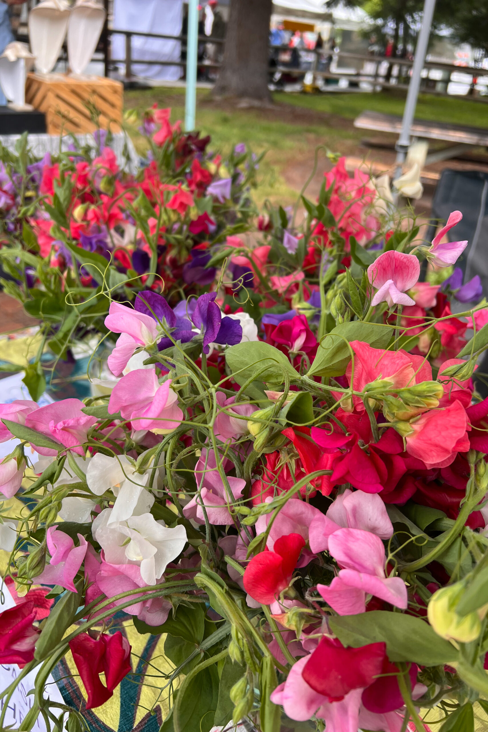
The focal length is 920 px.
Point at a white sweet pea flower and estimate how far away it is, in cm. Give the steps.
Location: (139, 542)
Endpoints: (92, 529), (180, 553)
Size in pixels = sqrt((180 - 92)**2 + (553 - 529)**2) = 91 px
Real size ~ 4.3 cm
Distance from the camera = focal length * real size / size in pixels = 920 * 4.3 / 91 = 43.5 cm
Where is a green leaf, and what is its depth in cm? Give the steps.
Location: (395, 636)
Endpoints: (329, 620), (456, 654)
Size in pixels = sqrt((456 - 329)**2 + (654 - 620)**2) = 131 px
Real size ~ 5.2 cm
Distance from the camera = focal length * real size / size in pixels = 920 * 5.2 / 131 = 36.5 cm
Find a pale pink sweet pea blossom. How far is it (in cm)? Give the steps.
Location: (360, 573)
Endpoints: (341, 528), (364, 610)
Size in pixels = sqrt((364 - 341)**2 + (610 - 528)**2) = 85 px
Real size ~ 3.5 cm
Distance from the camera = focal length * real size / size in pixels = 920 * 3.5 / 85 = 37.9 cm
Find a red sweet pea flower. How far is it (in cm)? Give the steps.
Location: (342, 668)
Endpoints: (303, 677), (384, 657)
Size in pixels = sqrt((384 - 303)**2 + (677 - 657)**2) = 83 px
Real size ~ 3.3 cm
Distance from the camera = focal length * real size / size in pixels = 920 * 3.3 / 83 = 36.6 cm
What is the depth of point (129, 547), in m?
0.433
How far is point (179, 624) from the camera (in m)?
0.482
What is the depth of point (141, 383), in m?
0.433
